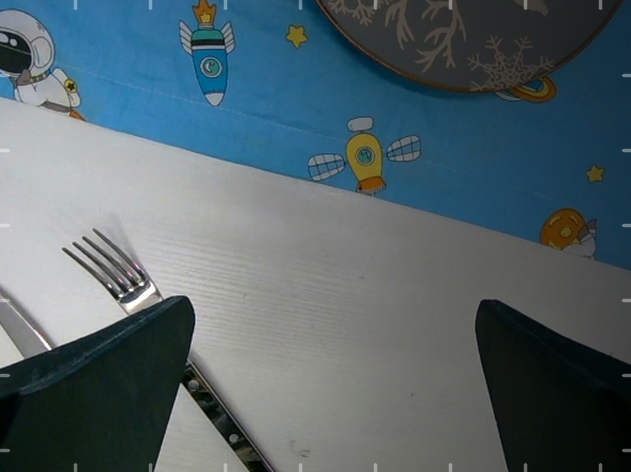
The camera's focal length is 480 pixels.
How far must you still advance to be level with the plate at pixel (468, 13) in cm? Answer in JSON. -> {"estimate_cm": 20.2}
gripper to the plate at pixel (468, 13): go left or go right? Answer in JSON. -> {"estimate": "right"}
